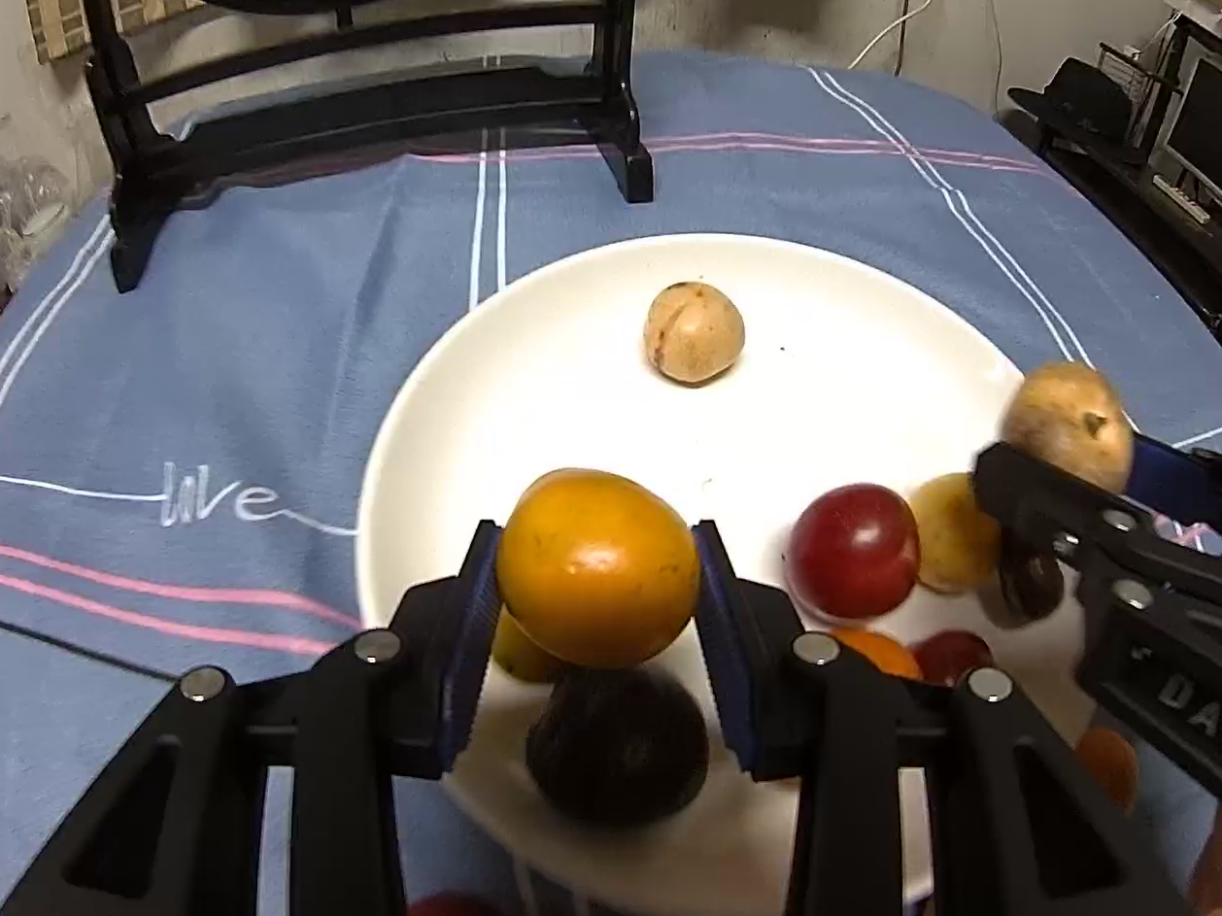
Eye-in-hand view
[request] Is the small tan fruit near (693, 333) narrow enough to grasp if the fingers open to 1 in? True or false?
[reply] False.
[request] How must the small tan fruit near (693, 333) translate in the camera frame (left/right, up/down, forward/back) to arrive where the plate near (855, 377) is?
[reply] Right by 2.9 in, then down by 0.6 in, then forward by 0.7 in.
